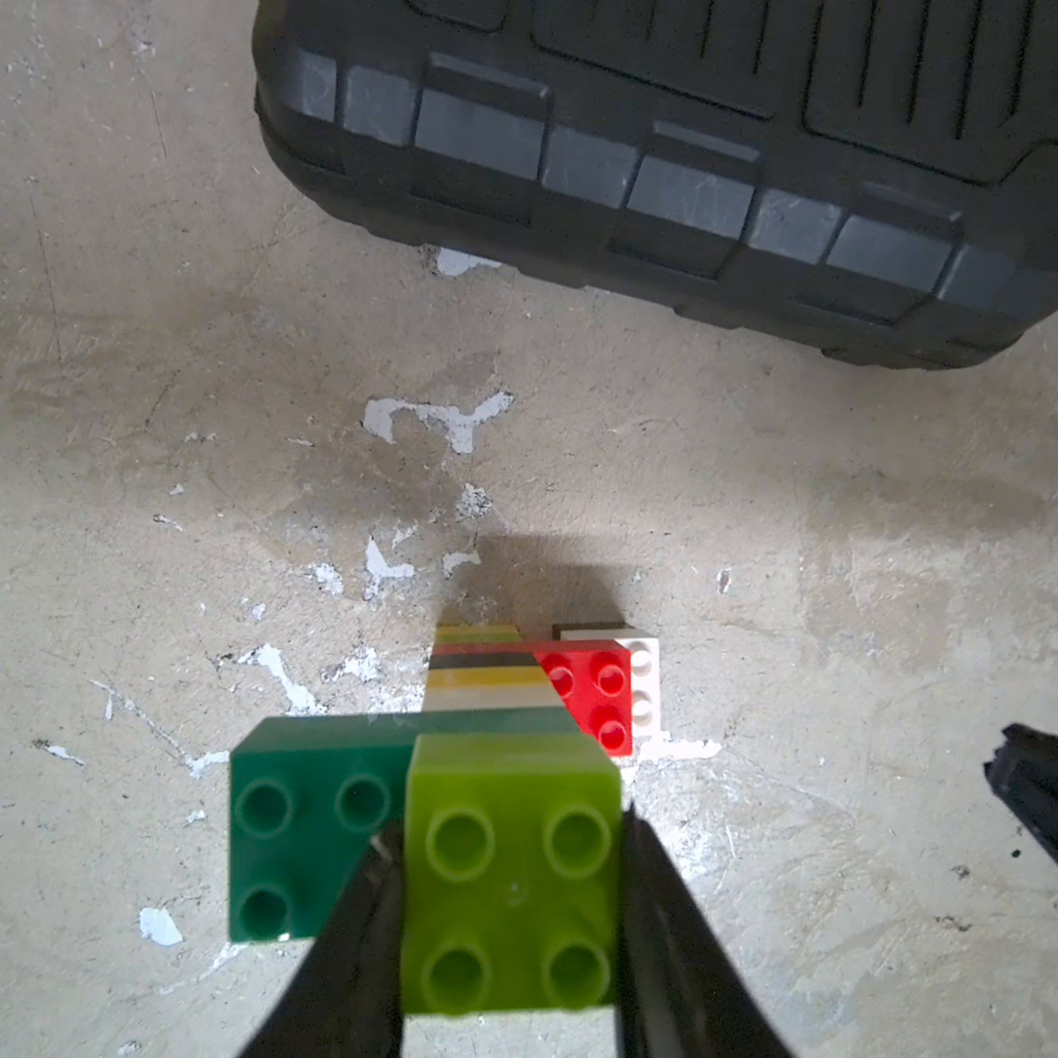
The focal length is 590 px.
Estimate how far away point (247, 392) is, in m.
0.234
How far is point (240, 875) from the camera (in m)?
0.099
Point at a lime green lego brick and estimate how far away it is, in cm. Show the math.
Position in the image: (510, 916)
Edges: (406, 871), (618, 877)
Apparent span = sqrt((618 - 406)^2 + (877 - 871)^2) = 212 px
Real span ≈ 2.9 cm
Distance from the camera = focal length * real span / apparent span = 590 * 2.9 / 212 = 8.1 cm
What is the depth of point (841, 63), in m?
0.182
